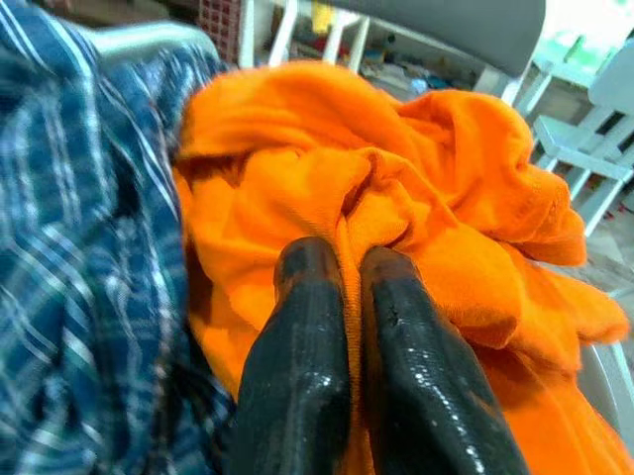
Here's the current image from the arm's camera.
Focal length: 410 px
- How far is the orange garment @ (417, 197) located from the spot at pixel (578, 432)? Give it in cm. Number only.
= 8.9
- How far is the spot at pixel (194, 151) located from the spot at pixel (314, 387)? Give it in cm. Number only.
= 13.9
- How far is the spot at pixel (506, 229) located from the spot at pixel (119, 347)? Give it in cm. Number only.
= 12.5
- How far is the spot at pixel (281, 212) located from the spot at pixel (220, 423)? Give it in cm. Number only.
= 8.1
